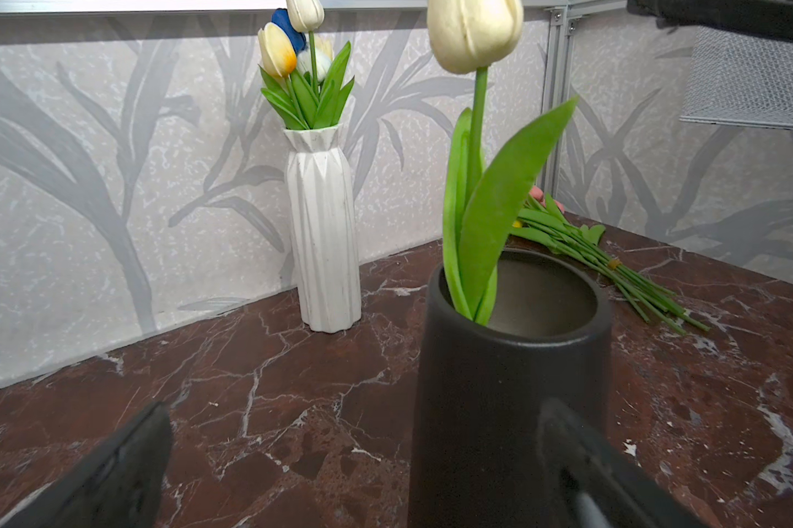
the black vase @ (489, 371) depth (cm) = 13.1
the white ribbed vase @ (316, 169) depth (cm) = 40.8
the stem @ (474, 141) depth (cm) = 17.0
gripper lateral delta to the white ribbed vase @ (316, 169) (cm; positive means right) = -3.5
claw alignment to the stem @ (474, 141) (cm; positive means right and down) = [5.7, -3.8]
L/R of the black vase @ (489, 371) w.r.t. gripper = right
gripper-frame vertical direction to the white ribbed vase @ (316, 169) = down
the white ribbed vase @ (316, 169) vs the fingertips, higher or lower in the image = higher
